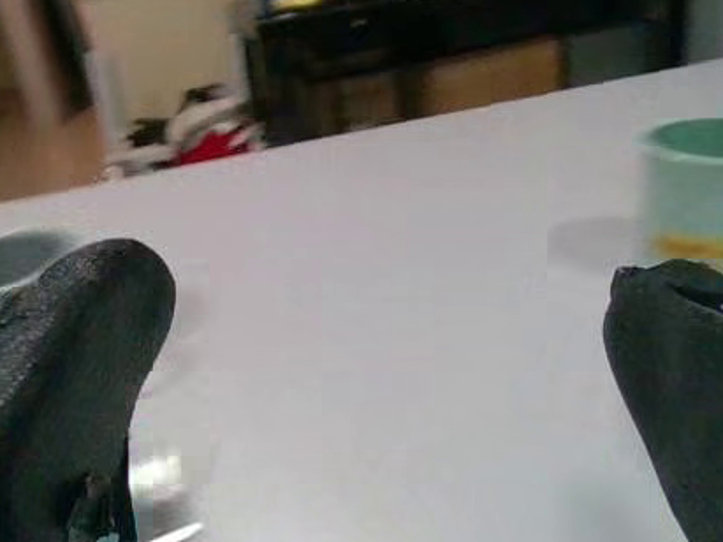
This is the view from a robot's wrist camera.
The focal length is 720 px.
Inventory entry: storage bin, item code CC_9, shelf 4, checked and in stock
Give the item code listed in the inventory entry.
CC_9
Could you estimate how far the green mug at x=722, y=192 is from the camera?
353mm
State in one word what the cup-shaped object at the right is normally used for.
Drinking
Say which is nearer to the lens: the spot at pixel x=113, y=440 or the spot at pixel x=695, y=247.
the spot at pixel x=113, y=440
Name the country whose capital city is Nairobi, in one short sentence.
Nairobi is the capital of Kenya.
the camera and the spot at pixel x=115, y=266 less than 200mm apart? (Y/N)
Y
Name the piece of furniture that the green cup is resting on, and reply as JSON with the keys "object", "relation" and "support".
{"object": "green cup", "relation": "on", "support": "white table"}
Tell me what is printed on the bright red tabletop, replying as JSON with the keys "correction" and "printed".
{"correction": "The tabletop is white, not bright red", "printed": null}
